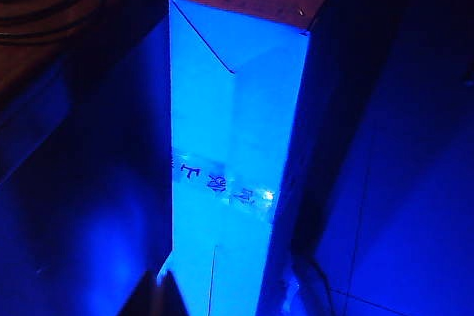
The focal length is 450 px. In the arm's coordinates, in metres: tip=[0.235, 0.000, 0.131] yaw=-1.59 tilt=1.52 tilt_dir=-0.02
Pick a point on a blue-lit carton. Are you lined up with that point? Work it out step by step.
Blue-lit carton: pixel (241, 163)
Spot straight below the gripper: below the image
Offset right in the image ≈ 0.040 m
Offset up in the image ≈ 0.258 m
Image right, in the arm's axes = (cos(yaw), sin(yaw)) = (cos(-1.59), sin(-1.59)) = (-0.019, -1.000)
Image up, in the arm's axes = (-sin(yaw), cos(yaw)) = (1.000, -0.019)
Move = offset right * image right + offset up * image up = 0.040 * (-0.019, -1.000) + 0.258 * (1.000, -0.019) = (0.257, -0.045) m
Goal = tip + move = (0.235, 0.000) + (0.257, -0.045) = (0.492, -0.045) m
Length of the move = sqrt(0.257^2 + (-0.045)^2) = 0.261 m
Lined up (within 0.02 m)? 0.261 >= 0.02, so no
